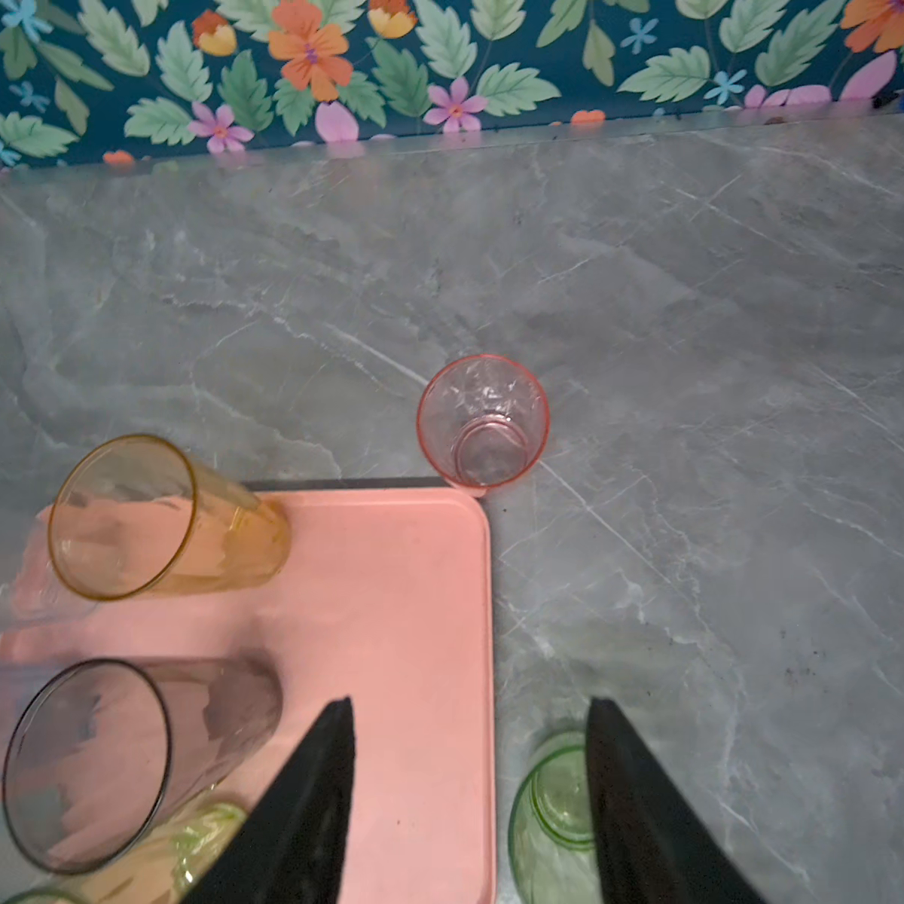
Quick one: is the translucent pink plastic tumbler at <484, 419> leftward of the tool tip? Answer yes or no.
No.
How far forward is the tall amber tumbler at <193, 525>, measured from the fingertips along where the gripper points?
Close to 15.3 cm.
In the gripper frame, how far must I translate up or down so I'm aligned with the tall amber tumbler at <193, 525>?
The up/down move of the end effector in its own frame that lines it up with the tall amber tumbler at <193, 525> is 6.6 cm down.
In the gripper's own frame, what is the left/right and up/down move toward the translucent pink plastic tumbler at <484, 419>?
It's 2.2 cm to the right and 8.3 cm down in the gripper's frame.
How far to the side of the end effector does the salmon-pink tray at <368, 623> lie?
Estimate: 6.6 cm to the left.
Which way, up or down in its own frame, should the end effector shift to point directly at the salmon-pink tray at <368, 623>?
To aim directly at the salmon-pink tray at <368, 623>, the end effector must shift, in its own frame, down.
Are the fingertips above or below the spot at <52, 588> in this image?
The fingertips appear below the spot at <52, 588> in the image.
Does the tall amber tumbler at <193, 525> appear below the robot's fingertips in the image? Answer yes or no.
No.
